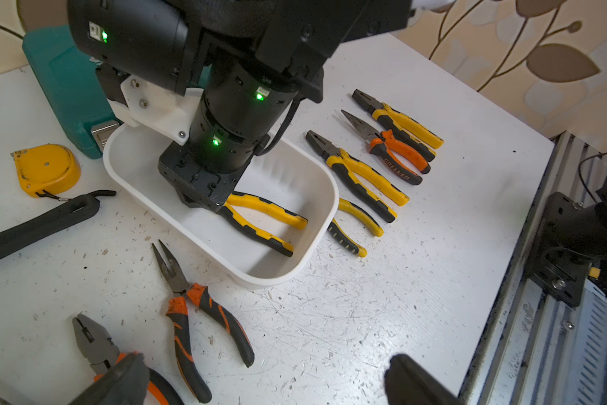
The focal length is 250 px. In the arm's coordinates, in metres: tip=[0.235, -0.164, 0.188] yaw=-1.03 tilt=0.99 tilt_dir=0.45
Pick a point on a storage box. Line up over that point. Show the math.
Storage box: at (283, 172)
Going straight down, the gripper lands at: (242, 371)
Offset right in the picture ~ 0.043 m
Offset up in the picture ~ 0.219 m
Picture right, in the arm's axes = (cos(yaw), sin(yaw)) = (cos(-1.03), sin(-1.03)) = (0.515, -0.857)
Picture up, in the arm's axes = (-sin(yaw), cos(yaw)) = (0.857, 0.515)
Move = offset right * picture right + offset up * picture up = 0.043 * (0.515, -0.857) + 0.219 * (0.857, 0.515) = (0.210, 0.076) m
Goal = tip + move = (0.235, -0.164) + (0.210, 0.076) = (0.445, -0.088) m
Distance to move = sqrt(0.210**2 + 0.076**2) = 0.223 m
Lined up before the move (within 0.02 m)? 0.223 >= 0.02, so no
